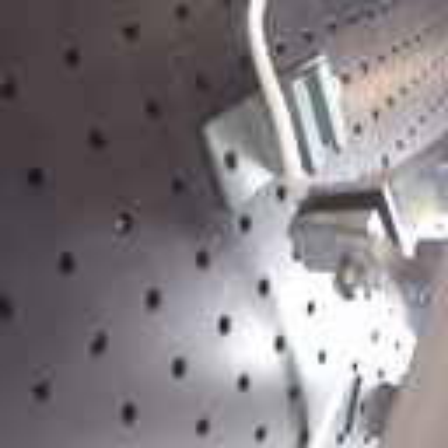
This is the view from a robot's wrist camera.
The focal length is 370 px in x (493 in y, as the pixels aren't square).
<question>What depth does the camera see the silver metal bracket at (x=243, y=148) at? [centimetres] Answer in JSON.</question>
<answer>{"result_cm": 15.1}</answer>
